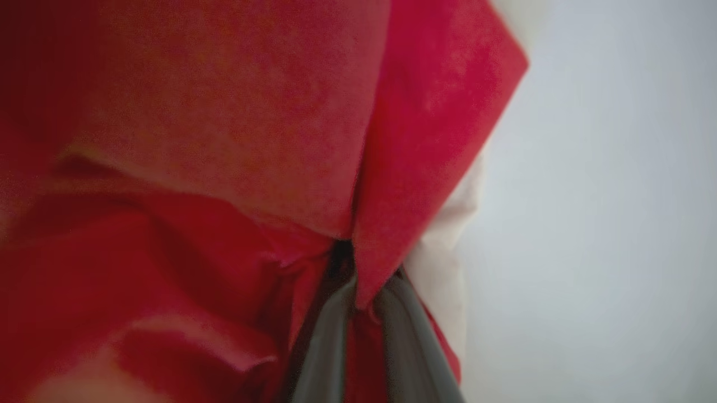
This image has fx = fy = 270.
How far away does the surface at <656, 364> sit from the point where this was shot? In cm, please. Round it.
19
